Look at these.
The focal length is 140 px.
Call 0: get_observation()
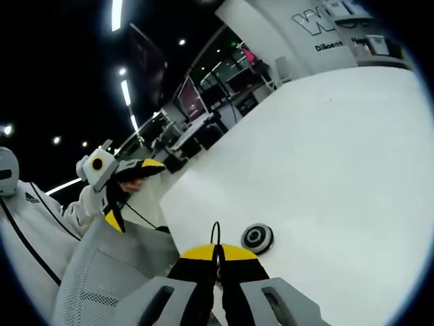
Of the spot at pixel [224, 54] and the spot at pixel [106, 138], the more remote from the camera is the spot at pixel [106, 138].
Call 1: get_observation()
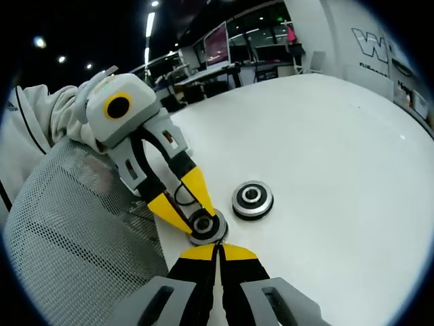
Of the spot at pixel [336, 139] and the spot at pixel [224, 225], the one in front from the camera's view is the spot at pixel [224, 225].
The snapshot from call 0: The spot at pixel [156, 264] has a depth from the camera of 22.5 cm.
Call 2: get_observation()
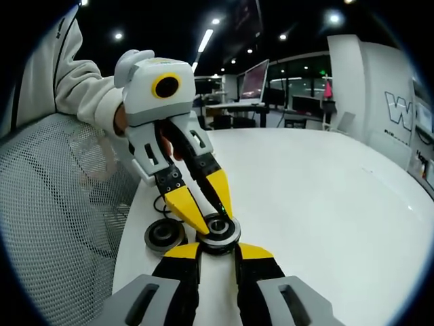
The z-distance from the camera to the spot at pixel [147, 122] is 12.7 cm.
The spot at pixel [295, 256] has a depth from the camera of 10.9 cm.
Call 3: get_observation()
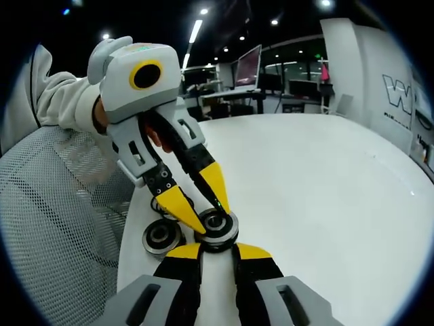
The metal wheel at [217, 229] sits 11.8 cm from the camera.
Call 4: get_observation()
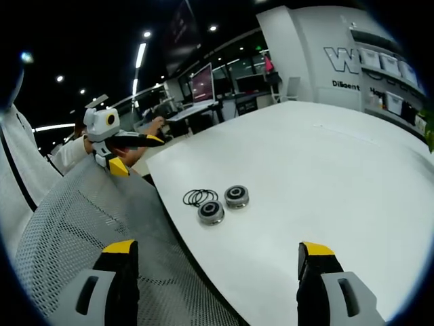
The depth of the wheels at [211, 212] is 21.3 cm.
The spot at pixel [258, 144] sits 41.4 cm from the camera.
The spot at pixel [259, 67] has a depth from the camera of 271.4 cm.
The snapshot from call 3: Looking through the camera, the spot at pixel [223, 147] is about 31.1 cm away.
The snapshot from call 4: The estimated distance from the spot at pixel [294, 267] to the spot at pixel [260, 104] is 250.8 cm.
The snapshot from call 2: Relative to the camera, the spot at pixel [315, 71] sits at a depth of 221.9 cm.
